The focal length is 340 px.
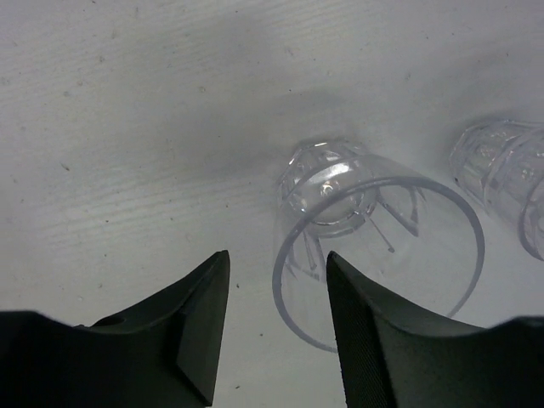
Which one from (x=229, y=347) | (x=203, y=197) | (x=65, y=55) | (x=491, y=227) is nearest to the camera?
(x=65, y=55)

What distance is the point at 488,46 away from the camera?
177 millimetres

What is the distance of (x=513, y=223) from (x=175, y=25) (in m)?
0.183

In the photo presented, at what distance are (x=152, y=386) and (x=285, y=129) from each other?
14.8 cm

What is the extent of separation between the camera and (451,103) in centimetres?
18.8

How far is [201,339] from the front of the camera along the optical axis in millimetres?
103

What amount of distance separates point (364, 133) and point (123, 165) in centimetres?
13.7

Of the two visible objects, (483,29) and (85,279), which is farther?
(85,279)

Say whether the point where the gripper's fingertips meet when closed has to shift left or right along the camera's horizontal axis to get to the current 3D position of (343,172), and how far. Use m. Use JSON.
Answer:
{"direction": "right", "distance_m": 0.040}

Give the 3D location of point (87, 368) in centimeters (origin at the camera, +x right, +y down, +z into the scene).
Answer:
(-2.8, 2.3, 4.8)

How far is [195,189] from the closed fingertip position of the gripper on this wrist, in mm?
74

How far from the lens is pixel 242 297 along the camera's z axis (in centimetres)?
23.5

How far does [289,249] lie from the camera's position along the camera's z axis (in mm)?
218

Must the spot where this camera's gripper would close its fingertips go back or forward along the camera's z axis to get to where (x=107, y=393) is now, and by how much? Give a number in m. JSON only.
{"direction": "back", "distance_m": 0.095}

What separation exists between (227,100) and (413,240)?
0.496 feet

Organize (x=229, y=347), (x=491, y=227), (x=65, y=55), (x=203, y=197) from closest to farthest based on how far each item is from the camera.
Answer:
(x=65, y=55) < (x=203, y=197) < (x=491, y=227) < (x=229, y=347)

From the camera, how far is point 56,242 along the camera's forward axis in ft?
0.667

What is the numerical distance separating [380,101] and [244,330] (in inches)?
7.19

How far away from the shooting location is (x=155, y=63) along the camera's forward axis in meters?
0.165

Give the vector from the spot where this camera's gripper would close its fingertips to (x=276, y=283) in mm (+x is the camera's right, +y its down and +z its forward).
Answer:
(0, 33, 82)

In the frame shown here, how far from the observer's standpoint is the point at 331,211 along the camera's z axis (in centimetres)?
20.6

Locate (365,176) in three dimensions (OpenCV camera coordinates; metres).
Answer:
(0.052, -0.020, 0.199)

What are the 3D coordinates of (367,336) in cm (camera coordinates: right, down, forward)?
(2.2, 3.2, 8.4)

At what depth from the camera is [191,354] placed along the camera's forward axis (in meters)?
0.091

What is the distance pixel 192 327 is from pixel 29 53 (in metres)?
0.158

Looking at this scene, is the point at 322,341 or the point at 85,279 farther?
the point at 322,341

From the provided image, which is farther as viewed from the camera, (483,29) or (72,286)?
(72,286)
